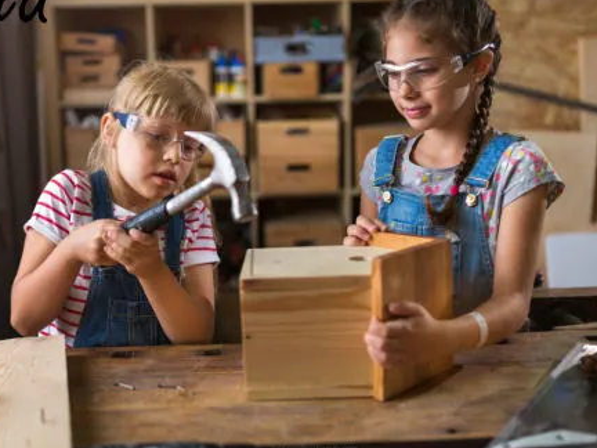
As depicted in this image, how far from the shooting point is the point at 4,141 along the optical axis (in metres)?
3.76

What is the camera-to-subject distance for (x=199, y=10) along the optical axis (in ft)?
14.8

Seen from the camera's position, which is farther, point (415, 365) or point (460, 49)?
point (460, 49)

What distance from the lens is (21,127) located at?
3.96 m

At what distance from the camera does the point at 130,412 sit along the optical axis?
1.13 meters

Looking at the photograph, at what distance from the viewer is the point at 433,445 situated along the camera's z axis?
1.03 m

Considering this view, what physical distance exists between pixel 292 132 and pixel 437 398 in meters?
3.01

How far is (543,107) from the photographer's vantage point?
12.8ft

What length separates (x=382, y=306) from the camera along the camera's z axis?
1134mm

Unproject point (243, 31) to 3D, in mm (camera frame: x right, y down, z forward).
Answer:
(-311, -1097, 4544)

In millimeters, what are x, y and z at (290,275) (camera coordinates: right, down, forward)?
(-11, 73, 1137)

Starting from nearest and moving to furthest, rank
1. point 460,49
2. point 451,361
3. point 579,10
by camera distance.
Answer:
point 451,361 → point 460,49 → point 579,10

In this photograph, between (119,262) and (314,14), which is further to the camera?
(314,14)

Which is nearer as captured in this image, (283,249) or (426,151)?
(283,249)

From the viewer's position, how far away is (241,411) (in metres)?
1.13

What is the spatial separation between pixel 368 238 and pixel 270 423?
434mm

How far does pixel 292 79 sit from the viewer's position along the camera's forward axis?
4.08 metres

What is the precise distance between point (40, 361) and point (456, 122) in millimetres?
950

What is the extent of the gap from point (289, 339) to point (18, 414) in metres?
0.38

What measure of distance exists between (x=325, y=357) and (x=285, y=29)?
3.50 meters

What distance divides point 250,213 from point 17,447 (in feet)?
1.41

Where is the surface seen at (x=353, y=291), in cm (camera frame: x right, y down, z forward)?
(8, 10, 115)

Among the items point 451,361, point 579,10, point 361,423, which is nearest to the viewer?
point 361,423
